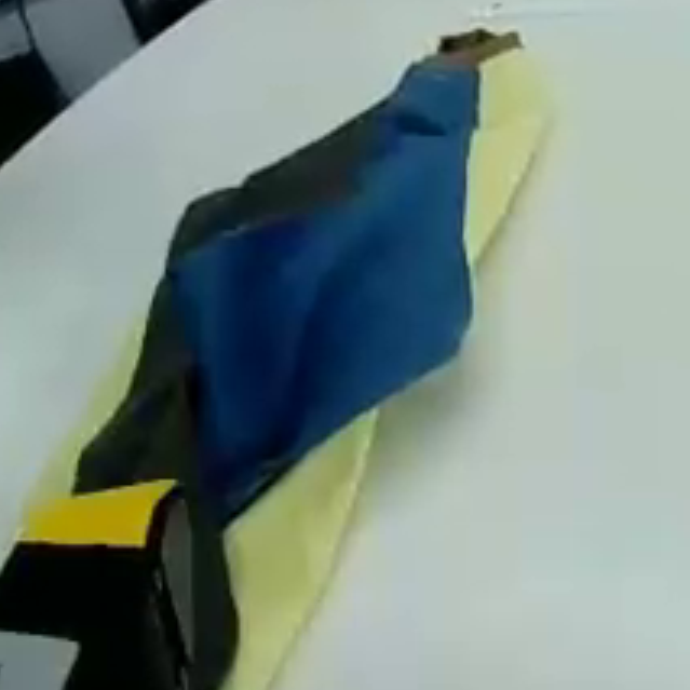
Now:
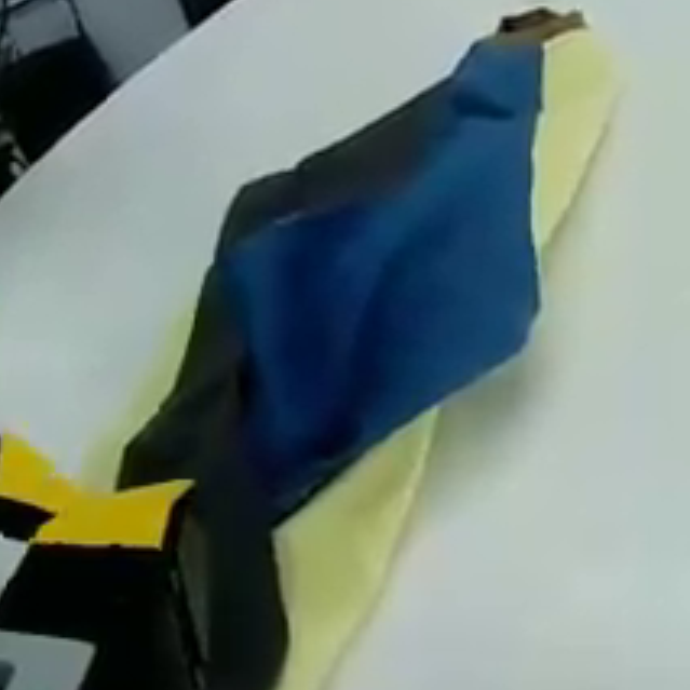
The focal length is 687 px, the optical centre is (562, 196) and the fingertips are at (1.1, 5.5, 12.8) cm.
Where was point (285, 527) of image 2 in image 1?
[233, 528]
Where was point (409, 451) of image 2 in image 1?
[349, 454]
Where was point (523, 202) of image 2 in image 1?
[457, 217]
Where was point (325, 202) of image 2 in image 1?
[270, 216]
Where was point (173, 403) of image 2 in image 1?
[126, 410]
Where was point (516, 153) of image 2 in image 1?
[452, 170]
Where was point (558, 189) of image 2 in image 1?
[491, 205]
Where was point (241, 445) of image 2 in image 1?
[192, 449]
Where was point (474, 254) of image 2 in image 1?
[410, 267]
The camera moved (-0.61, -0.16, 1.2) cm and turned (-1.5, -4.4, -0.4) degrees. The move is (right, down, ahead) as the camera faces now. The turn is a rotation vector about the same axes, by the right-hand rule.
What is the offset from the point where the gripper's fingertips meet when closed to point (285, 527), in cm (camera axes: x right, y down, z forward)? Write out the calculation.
Same point in image 1: (233, 528)
Lens distortion: too large to triangulate
Estimated depth: about 20.1 cm
Right of the camera: about -9.5 cm
Down from the camera: about 11.3 cm
Offset = (right, down, depth) - fingertips = (-9.5, 11.3, 20.1) - (1.1, 5.5, 12.8) = (-10.6, 5.8, 7.3) cm
Between the fingers? no
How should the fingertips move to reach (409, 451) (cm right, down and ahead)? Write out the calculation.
Same point in image 1: (349, 454)
Lens distortion: too large to triangulate
Estimated depth: about 21.7 cm
Right of the camera: about -5.2 cm
Down from the camera: about 8.7 cm
Offset = (right, down, depth) - fingertips = (-5.2, 8.7, 21.7) - (1.1, 5.5, 12.8) = (-6.3, 3.2, 8.9) cm
Between the fingers? no
